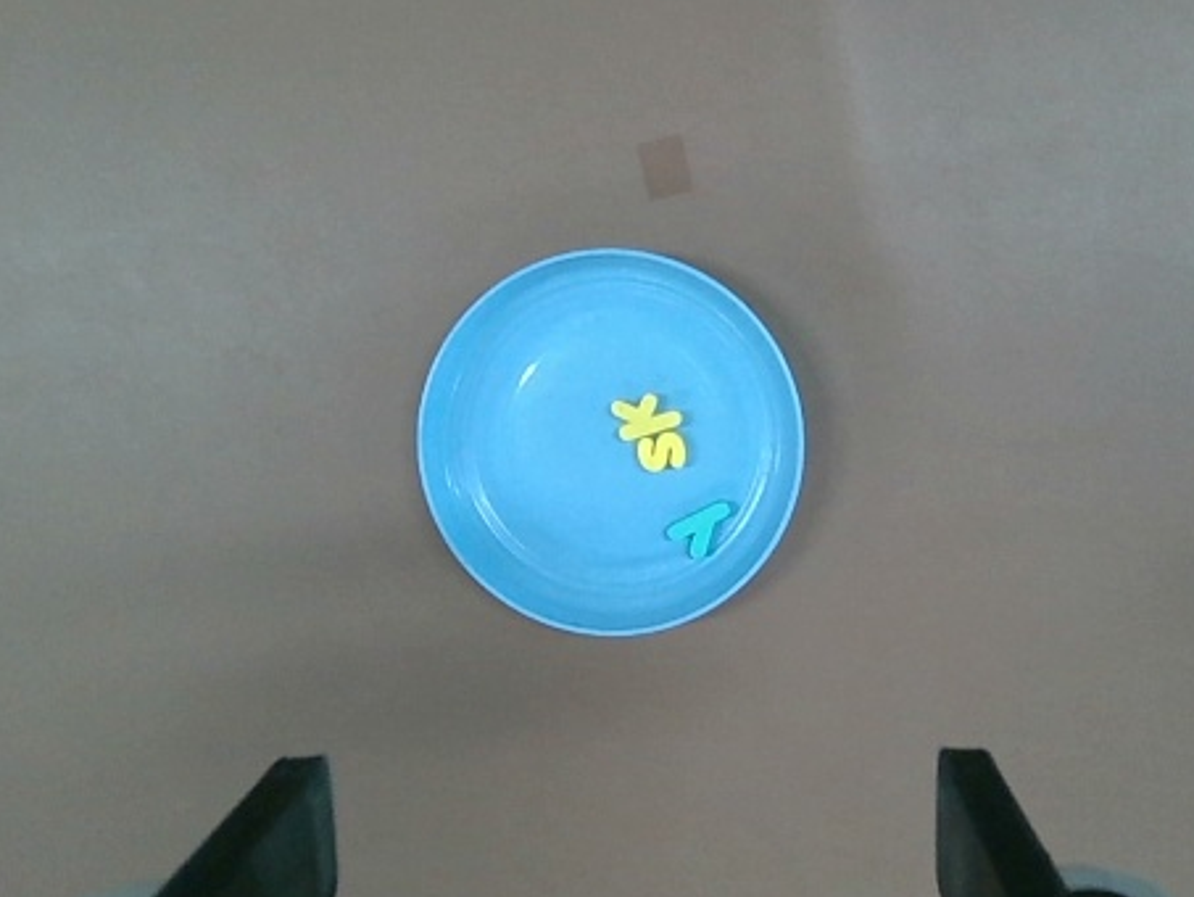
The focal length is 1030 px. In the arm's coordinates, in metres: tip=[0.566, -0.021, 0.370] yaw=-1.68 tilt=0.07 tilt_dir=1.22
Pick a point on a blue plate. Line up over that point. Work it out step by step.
Blue plate: pixel (594, 544)
Spot straight below the gripper: (734, 453)
Offset right in the image ~ -0.076 m
Offset up in the image ~ -0.049 m
Image right, in the arm's axes = (cos(yaw), sin(yaw)) = (cos(-1.68), sin(-1.68)) = (-0.109, -0.994)
Image up, in the arm's axes = (-sin(yaw), cos(yaw)) = (0.994, -0.109)
Move = offset right * image right + offset up * image up = -0.076 * (-0.109, -0.994) + (-0.049) * (0.994, -0.109) = (-0.040, 0.081) m
Target = tip + move = (0.566, -0.021) + (-0.040, 0.081) = (0.526, 0.060) m
Distance to move = sqrt((-0.040)**2 + 0.081**2) = 0.090 m
Lined up before moving (within 0.02 m)? 0.090 >= 0.02, so no
